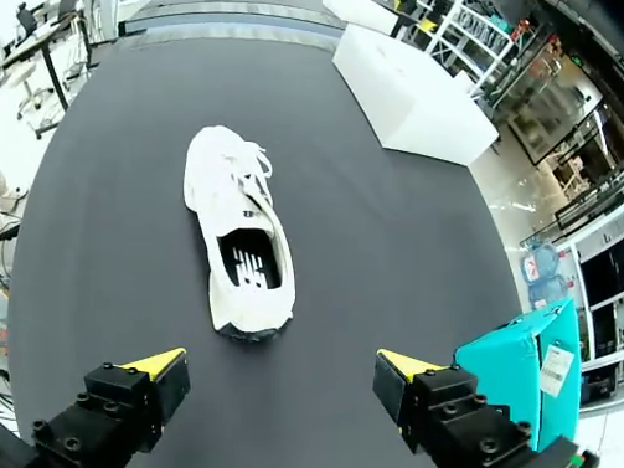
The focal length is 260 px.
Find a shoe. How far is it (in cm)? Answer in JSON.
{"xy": [227, 170], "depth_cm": 26.9}
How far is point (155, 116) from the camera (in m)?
0.382
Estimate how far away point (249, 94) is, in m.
0.446
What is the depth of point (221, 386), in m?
0.262
